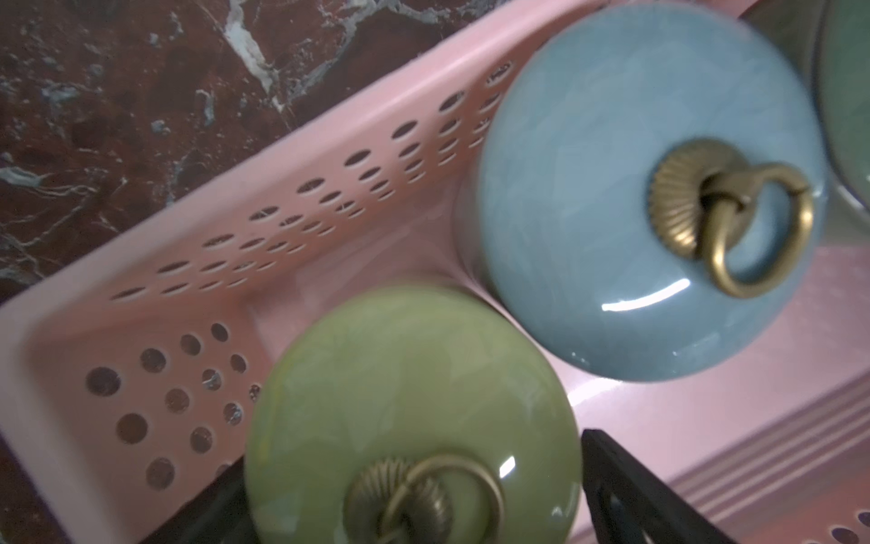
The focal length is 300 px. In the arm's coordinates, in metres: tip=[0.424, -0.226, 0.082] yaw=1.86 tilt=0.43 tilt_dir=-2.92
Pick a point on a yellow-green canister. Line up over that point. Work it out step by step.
Yellow-green canister: pixel (405, 376)
Spot straight below the gripper: (430, 369)
Offset right in the image ≈ -0.006 m
Offset up in the image ≈ 0.031 m (measured in the arm's xy plane; from this camera angle, the point appears below the landing spot)
Image right, in the arm's axes = (cos(yaw), sin(yaw)) = (cos(1.86), sin(1.86)) = (-0.285, 0.958)
Image up, in the arm's axes = (-sin(yaw), cos(yaw)) = (-0.958, -0.285)
Move = offset right × image right + offset up × image up = -0.006 × (-0.285, 0.958) + 0.031 × (-0.958, -0.285) = (-0.028, -0.015) m
Target = tip + move = (0.424, -0.226) + (-0.028, -0.015) = (0.396, -0.241) m
Distance to move = √((-0.028)² + (-0.015)²) = 0.032 m
Lined up already (within 0.02 m)? 0.032 ≥ 0.02, so no
